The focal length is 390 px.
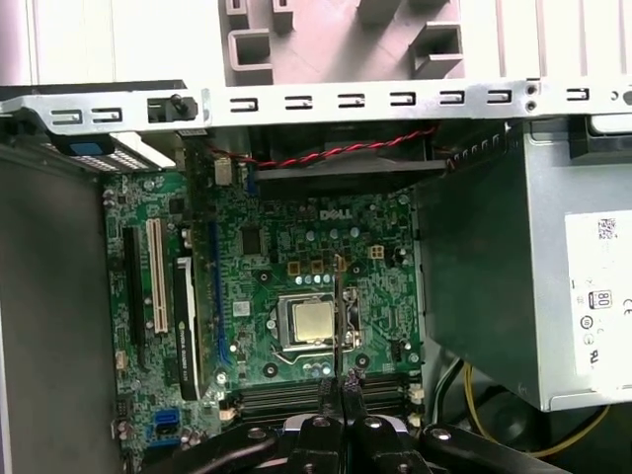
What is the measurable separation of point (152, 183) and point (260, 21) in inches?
6.27

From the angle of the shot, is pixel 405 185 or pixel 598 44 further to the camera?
pixel 598 44

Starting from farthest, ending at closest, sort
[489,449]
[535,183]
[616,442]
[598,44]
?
[598,44] > [616,442] > [535,183] > [489,449]

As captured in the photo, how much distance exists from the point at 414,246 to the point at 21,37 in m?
0.358

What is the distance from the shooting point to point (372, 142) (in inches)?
6.90

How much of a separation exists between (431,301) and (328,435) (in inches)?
9.16

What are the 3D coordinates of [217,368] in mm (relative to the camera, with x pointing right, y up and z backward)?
(-78, -101, -309)

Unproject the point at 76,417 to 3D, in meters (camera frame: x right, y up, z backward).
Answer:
(-0.154, -0.113, -0.248)

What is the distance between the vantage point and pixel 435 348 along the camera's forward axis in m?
0.337

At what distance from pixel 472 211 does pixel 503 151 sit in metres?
0.047

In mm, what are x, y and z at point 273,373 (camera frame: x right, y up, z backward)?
(-35, -106, -313)

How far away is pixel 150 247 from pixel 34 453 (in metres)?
0.141

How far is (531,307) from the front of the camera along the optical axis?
0.616 ft

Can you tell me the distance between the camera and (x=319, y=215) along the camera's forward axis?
1.044 ft

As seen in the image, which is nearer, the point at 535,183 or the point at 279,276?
the point at 535,183

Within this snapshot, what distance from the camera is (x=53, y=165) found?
24.1 cm

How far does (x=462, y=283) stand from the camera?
260mm

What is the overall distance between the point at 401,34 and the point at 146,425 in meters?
0.383

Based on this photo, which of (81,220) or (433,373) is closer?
(81,220)

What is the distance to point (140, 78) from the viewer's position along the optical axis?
12.42 inches

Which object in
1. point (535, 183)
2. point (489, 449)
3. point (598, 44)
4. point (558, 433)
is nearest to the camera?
point (489, 449)

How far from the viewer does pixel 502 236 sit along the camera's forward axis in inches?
8.24

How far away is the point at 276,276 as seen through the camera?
314mm
